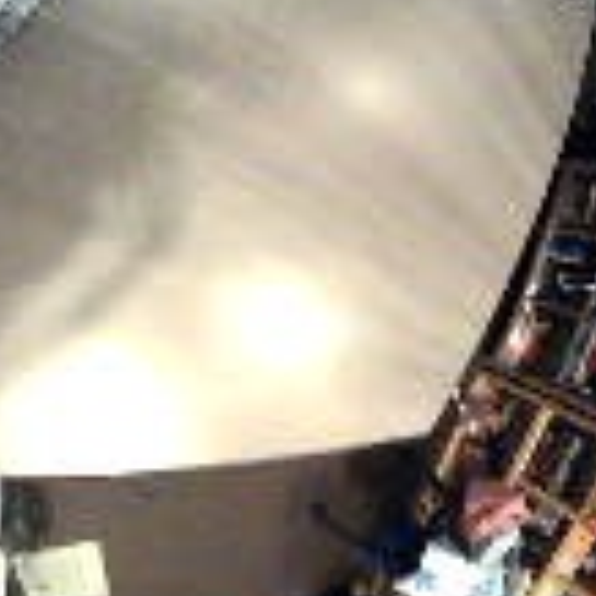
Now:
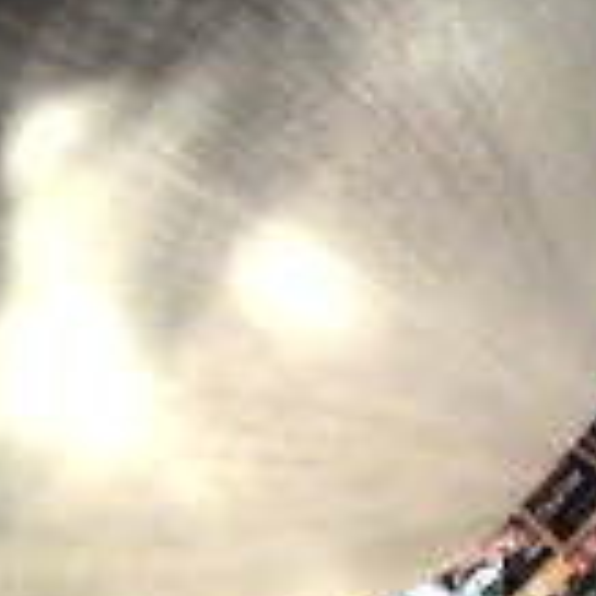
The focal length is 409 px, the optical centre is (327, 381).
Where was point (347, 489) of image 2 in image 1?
[266, 247]
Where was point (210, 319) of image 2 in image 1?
[181, 122]
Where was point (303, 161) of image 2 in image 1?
[209, 69]
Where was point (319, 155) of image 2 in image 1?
[214, 67]
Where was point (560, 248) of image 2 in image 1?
[359, 110]
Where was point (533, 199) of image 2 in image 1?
[324, 83]
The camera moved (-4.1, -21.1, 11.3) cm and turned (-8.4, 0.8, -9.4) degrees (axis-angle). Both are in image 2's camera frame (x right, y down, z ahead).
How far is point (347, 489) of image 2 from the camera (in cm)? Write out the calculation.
In image 1: (266, 247)
Lens distortion: small
With the camera's turn undone = (266, 247) rotated by (8.4, -0.8, 9.4) degrees = (285, 167)
Parallax in y = 167 - 489 = -322 px
Pixels from centre = 167 - 381 = -214 px
Depth = (focal length · move down - pixels from centre · move ahead) / parallax = (409 · (-21.1) - (-214) · 11.3) / (-322) = (-8629.9 - (-2418.2)) / (-322) = -6211.7 / (-322) = 19.3 cm
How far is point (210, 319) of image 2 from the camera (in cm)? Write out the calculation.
In image 1: (181, 122)
Lens distortion: too large to triangulate
Estimated depth ≈ 10.0 cm
